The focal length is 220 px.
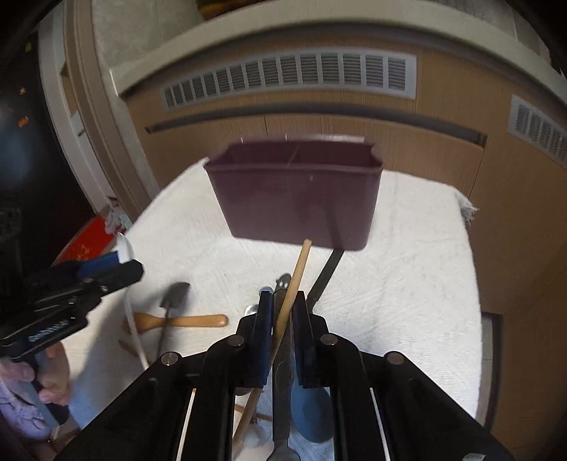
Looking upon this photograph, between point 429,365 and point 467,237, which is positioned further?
point 467,237

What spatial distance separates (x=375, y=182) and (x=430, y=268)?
0.421ft

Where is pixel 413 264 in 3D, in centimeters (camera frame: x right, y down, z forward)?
(15.2, 2.8, 22.0)

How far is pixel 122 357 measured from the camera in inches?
6.94

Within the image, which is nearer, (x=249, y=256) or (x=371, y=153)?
(x=371, y=153)

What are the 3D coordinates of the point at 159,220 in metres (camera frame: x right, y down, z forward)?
(-0.219, -0.037, 0.346)

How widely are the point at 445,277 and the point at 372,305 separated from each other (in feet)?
0.339

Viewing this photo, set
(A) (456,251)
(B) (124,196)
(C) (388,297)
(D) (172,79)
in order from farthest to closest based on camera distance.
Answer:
(B) (124,196) → (D) (172,79) → (A) (456,251) → (C) (388,297)

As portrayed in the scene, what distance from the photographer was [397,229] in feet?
0.857

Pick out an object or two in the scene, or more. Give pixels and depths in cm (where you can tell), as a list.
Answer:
- wooden spatula [184, 321]: 20.6 cm
- blue spoon [310, 407]
- black-handled utensil [326, 273]: 23.3 cm
- wooden chopstick [296, 279]
- maroon two-compartment utensil holder [297, 202]: 21.7 cm
- small shovel-shaped metal spoon [174, 294]: 23.4 cm

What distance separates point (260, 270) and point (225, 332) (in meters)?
0.081

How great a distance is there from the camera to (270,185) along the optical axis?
0.210 meters

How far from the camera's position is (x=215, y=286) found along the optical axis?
238 mm

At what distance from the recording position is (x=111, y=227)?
1.266 meters

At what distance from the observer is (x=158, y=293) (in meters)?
0.239

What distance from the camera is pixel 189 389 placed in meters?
0.062

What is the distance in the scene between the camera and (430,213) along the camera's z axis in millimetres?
274

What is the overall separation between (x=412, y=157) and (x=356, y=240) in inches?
9.41
